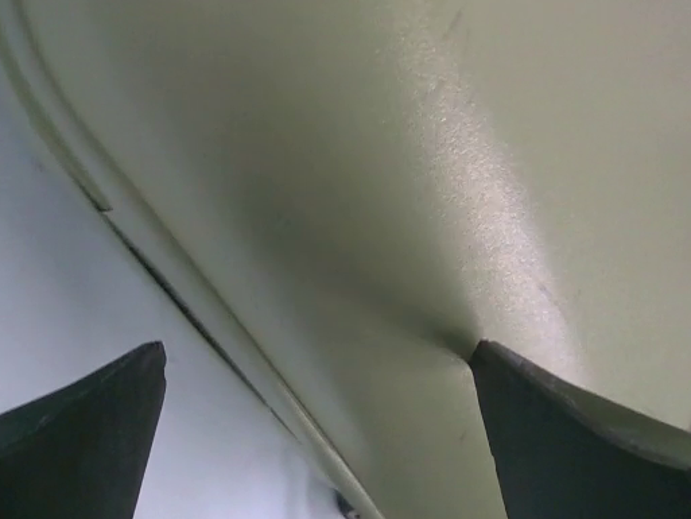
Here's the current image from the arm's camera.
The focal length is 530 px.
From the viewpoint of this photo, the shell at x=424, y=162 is 14 centimeters away.
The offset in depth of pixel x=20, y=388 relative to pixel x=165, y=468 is -5 centimeters.
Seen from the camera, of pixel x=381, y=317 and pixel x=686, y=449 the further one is pixel x=381, y=317.
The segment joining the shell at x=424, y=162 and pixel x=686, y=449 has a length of 9 centimeters.
